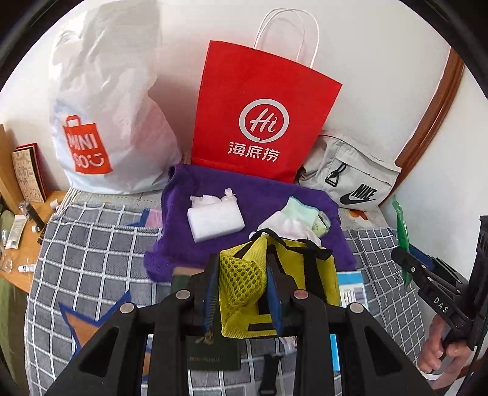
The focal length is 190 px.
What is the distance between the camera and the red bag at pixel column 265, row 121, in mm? 286 mm
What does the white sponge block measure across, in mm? 83 mm
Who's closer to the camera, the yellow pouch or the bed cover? the yellow pouch
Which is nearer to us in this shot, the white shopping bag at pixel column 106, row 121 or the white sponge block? the white shopping bag
